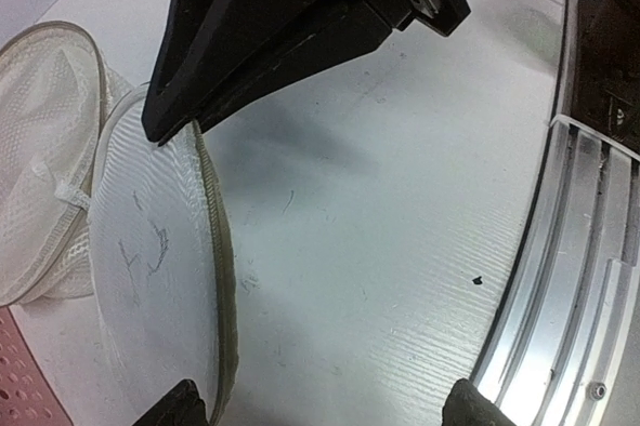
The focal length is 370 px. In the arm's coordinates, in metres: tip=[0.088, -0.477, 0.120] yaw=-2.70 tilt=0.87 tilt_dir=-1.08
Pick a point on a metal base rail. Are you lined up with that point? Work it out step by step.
Metal base rail: at (580, 284)
Going straight down, the gripper lands at: (338, 386)
Error right in the picture ≈ 0.151 m
Error up in the picture ≈ 0.047 m
Picture right, in the arm's axes = (cos(yaw), sin(yaw)) = (cos(-2.70), sin(-2.70)) = (-0.904, -0.427)
Picture up, in the arm's axes = (-sin(yaw), cos(yaw)) = (0.427, -0.904)
Move = error right × picture right + error up × picture up = 0.151 × (-0.904, -0.427) + 0.047 × (0.427, -0.904) = (-0.116, -0.107) m
Target = tip + move = (0.088, -0.477) + (-0.116, -0.107) = (-0.028, -0.584) m
Length of the move = √((-0.116)² + (-0.107)²) = 0.158 m
Lined up (within 0.02 m)? 0.158 ≥ 0.02, so no
